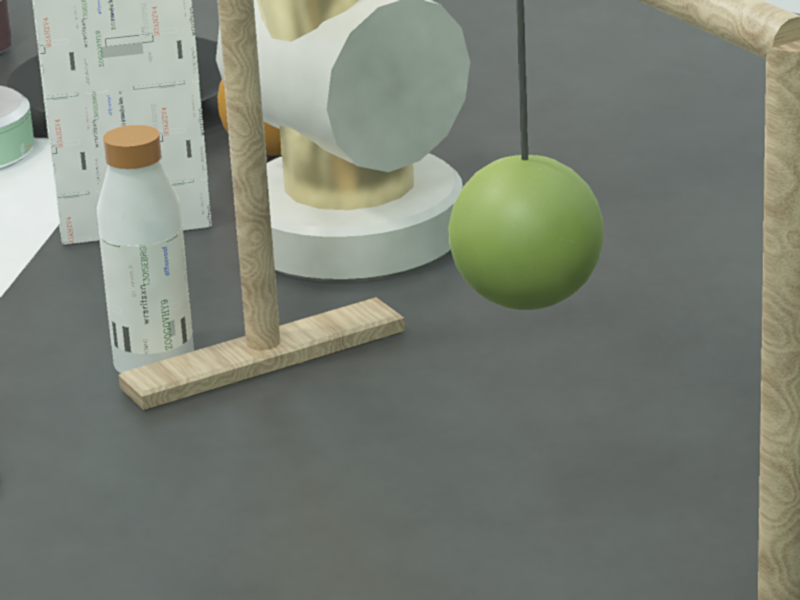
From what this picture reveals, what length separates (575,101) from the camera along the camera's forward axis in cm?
171.0

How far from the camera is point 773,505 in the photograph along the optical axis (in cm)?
96.1

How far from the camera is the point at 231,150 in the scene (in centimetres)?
132.6

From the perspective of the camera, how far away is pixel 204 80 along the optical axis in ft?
5.765

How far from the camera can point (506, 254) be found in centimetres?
105.8

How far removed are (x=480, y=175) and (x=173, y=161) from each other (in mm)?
481

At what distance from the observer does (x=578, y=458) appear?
50.12 inches

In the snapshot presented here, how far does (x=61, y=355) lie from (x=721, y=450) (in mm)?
376

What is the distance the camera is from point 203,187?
1.537 metres

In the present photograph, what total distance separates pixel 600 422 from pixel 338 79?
0.834ft

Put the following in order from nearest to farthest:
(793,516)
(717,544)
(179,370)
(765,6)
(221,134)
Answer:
(765,6) < (793,516) < (717,544) < (179,370) < (221,134)

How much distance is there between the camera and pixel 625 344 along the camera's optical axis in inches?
54.46

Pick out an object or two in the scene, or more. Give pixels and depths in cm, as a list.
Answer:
- ball [526, 232]: 105.5 cm

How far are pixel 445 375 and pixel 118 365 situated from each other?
0.588 ft

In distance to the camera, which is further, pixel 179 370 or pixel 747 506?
pixel 179 370

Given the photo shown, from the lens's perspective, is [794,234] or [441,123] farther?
[441,123]

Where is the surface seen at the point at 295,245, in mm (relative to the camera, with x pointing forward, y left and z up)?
(1466, 61, 32)

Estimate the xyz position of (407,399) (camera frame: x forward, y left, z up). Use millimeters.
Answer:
(1338, -4, -53)
